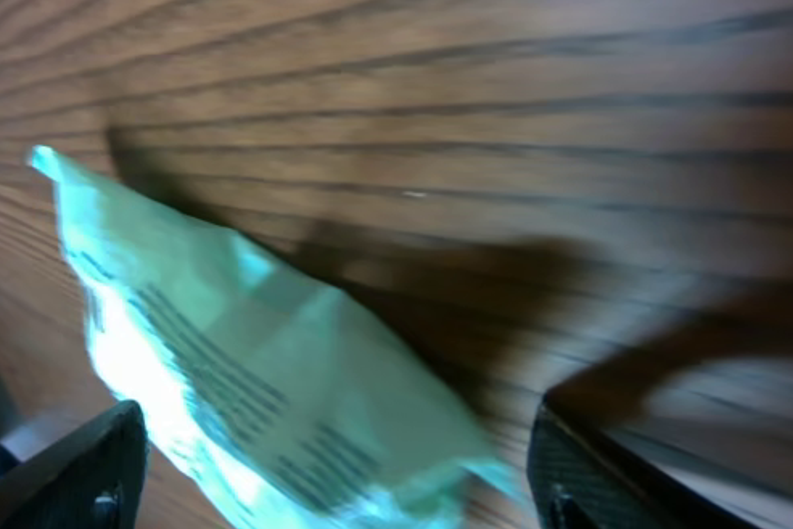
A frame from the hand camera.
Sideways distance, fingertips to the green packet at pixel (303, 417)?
left 0.2 inches
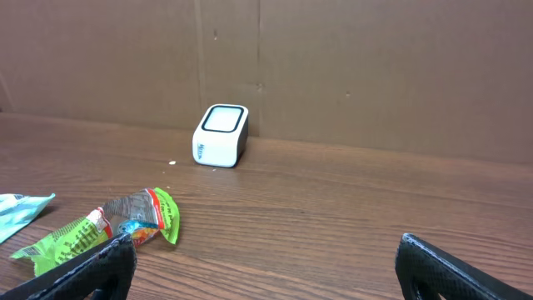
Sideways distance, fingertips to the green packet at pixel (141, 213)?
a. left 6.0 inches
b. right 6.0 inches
a.
